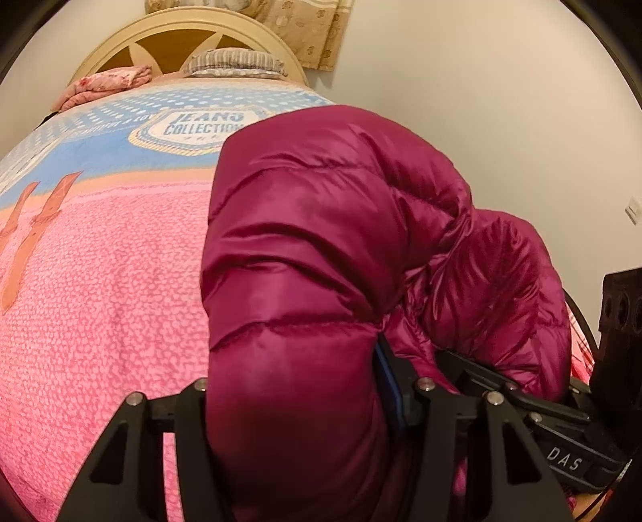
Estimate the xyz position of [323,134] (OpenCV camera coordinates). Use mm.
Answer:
(4, -63, 99)

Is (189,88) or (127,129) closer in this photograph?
(127,129)

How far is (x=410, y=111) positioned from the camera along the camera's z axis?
1.376m

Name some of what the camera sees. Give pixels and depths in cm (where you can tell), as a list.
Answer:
- bed (100, 302)
- magenta puffer jacket (321, 249): 8.8 cm

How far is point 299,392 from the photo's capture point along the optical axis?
0.221ft

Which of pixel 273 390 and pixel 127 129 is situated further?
pixel 127 129

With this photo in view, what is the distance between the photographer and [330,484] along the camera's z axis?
0.198 ft

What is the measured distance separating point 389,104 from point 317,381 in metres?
2.079

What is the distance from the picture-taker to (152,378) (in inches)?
5.14

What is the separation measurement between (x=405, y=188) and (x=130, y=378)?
0.675 feet

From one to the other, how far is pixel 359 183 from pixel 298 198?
1.09 inches

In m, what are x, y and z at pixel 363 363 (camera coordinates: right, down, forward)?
(0.018, 0.033, 0.085)

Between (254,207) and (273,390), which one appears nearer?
(273,390)

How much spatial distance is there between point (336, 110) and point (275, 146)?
3.9 cm

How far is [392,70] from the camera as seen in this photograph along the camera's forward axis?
4.513ft

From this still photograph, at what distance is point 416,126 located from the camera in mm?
1374

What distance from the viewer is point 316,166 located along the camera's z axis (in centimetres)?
9.5

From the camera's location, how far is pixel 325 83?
150.3 cm
